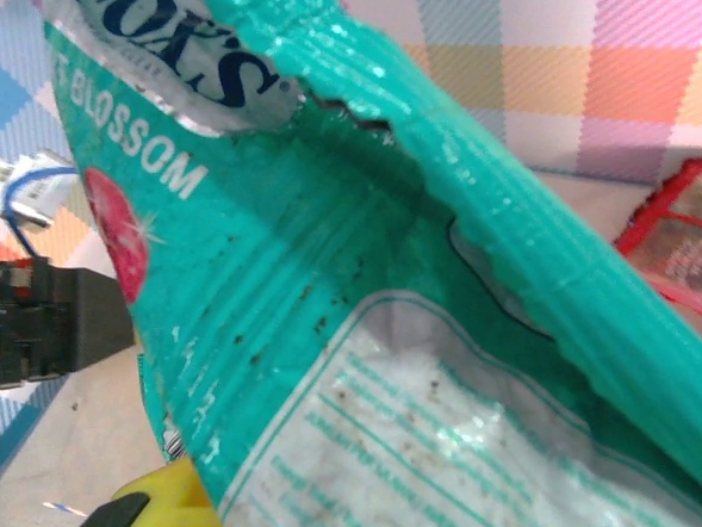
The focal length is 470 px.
pixel <25, 30> depth estimate ... 57.4 centimeters
pixel <445, 69> camera distance ... 55.5 centimeters
pixel <174, 316> depth from viewpoint ... 6.0 centimeters
pixel <122, 60> vs pixel <626, 122> farther ... Pixel <626, 122>
pixel <172, 186> z distance from camera ... 6.3 centimeters
